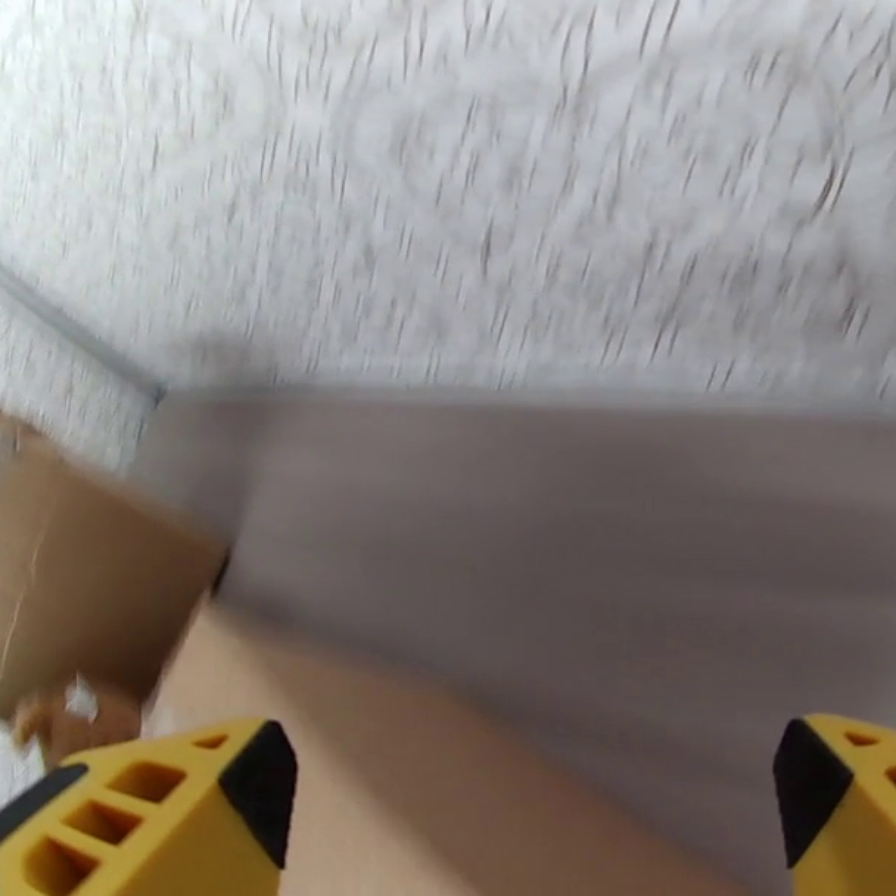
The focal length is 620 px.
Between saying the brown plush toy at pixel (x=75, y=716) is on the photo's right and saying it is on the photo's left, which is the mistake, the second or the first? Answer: the first
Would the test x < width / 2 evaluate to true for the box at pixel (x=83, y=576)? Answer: yes
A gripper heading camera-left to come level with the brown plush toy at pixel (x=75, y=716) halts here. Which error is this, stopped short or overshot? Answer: stopped short
